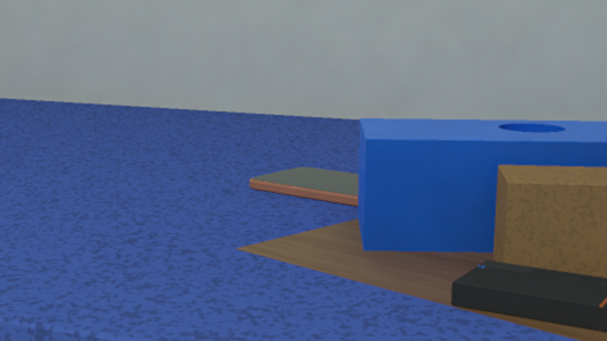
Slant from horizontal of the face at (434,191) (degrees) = 90
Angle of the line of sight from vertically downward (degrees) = 80
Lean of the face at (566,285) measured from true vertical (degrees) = 90
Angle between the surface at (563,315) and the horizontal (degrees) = 90
